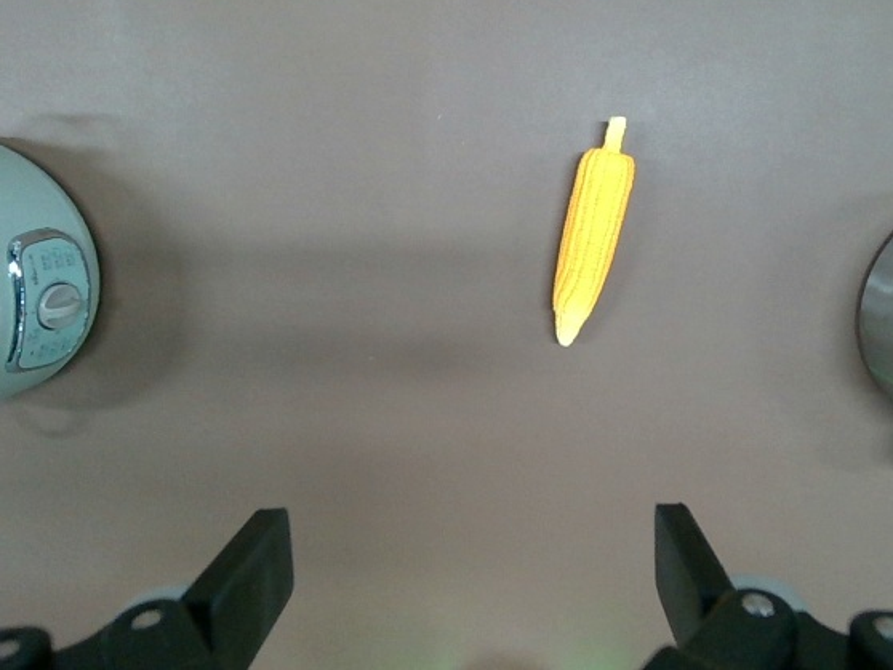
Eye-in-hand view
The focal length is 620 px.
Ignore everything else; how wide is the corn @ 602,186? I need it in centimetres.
About 4.6 cm
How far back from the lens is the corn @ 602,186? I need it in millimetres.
About 526 mm
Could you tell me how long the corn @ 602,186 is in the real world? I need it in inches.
About 8.2 in
